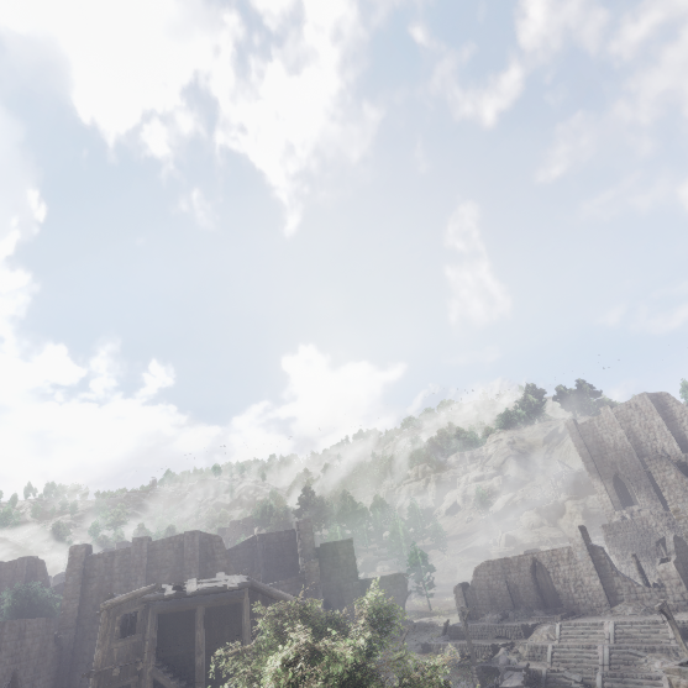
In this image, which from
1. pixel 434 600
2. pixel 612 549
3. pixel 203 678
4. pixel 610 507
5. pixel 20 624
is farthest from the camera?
pixel 434 600

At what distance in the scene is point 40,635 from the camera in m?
26.9

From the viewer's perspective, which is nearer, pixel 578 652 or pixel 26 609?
pixel 578 652

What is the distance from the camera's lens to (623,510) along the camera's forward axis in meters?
46.0

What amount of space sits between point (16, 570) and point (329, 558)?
40.7m

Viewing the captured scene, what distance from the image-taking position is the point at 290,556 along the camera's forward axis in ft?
139

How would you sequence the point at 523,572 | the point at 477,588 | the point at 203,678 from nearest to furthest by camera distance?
the point at 203,678, the point at 523,572, the point at 477,588

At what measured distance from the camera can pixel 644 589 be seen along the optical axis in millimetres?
29424

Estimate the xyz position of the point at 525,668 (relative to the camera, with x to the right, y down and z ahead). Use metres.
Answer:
(12.17, 21.89, 26.10)

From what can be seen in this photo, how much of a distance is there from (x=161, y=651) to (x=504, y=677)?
72.5ft

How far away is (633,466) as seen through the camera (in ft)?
157

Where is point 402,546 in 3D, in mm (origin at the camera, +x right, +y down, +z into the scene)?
(10470, 36963, 70855)

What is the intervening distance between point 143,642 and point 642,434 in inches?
2143

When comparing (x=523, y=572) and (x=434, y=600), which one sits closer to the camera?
(x=523, y=572)

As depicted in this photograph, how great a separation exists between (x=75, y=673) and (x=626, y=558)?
53.6 metres

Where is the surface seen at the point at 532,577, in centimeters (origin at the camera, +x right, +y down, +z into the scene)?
(1732, 2154, 3593)

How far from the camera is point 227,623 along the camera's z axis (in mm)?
21531

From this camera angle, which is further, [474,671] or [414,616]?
[414,616]

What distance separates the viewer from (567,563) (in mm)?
33858

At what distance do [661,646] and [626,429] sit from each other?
30.9 m

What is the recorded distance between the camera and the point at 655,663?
23296 millimetres

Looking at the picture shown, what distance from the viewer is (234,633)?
70.2 ft

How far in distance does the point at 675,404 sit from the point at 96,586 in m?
61.7
